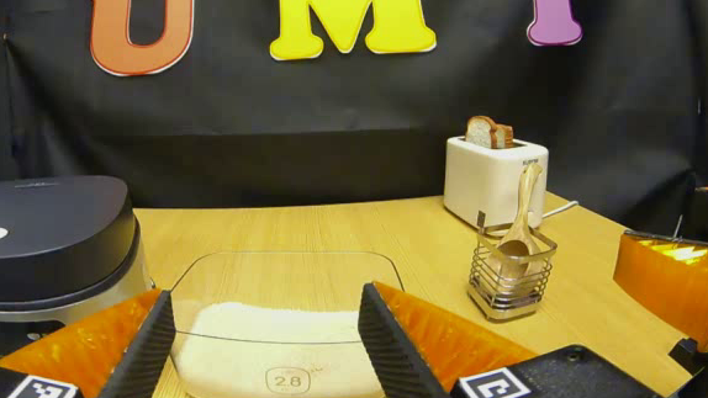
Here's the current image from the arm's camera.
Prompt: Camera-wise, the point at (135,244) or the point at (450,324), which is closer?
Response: The point at (450,324).

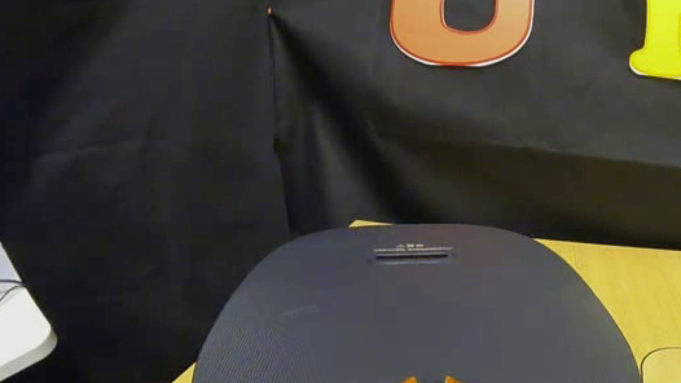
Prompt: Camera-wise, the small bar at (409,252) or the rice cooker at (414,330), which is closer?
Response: The rice cooker.

